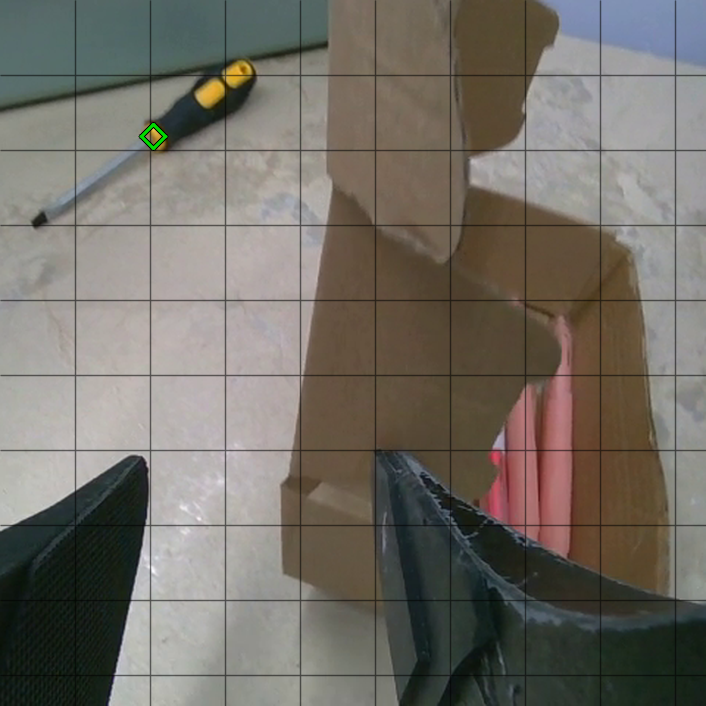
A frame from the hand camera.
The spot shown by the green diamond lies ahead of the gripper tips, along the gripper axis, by 0.29 m.
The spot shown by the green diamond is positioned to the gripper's left.
